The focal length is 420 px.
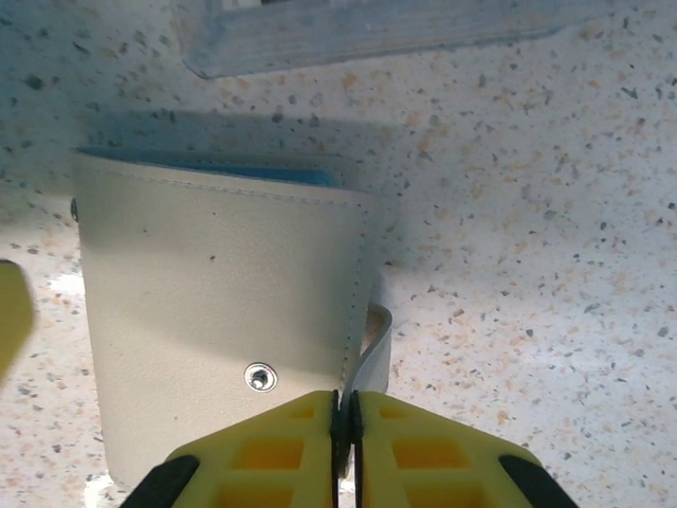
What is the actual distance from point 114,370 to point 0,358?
1.71 inches

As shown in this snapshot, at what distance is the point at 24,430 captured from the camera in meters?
0.141

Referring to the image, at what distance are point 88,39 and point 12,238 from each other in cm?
6.1

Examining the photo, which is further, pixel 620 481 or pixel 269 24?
pixel 620 481

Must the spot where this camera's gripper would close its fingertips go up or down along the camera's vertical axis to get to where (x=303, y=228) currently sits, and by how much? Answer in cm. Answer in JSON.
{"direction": "up", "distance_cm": 4.1}

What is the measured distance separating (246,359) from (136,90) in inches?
2.99

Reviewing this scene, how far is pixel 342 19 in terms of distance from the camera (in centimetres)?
10.3

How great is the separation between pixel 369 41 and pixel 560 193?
2.75 inches

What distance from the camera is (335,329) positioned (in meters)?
0.102

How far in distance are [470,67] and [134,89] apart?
8.9 centimetres

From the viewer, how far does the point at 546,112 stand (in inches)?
4.48

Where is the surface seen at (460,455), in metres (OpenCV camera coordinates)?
(0.019, 0.031, 0.065)

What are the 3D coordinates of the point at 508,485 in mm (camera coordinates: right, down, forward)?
(23, 31, 55)

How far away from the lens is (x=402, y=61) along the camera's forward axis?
0.108 metres

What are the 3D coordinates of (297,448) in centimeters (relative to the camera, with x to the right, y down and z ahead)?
(-0.7, 3.1, 6.8)

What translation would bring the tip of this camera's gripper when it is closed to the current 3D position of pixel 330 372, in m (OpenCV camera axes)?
(-0.004, -0.006, 0.013)

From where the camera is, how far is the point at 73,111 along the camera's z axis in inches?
4.28

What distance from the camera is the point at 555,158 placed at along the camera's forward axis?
118mm

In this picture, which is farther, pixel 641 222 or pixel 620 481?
pixel 620 481

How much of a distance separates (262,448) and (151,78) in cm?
9.4

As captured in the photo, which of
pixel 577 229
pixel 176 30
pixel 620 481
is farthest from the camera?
pixel 620 481

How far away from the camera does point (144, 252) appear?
102 mm

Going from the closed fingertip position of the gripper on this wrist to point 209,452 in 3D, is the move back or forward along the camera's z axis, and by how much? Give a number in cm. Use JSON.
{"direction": "back", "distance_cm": 2.9}

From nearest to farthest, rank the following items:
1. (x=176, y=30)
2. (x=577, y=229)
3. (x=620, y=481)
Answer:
(x=176, y=30)
(x=577, y=229)
(x=620, y=481)

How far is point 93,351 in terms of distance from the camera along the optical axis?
0.391 feet

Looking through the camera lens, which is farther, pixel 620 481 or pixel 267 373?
pixel 620 481

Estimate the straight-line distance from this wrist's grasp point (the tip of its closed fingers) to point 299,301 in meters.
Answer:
0.028
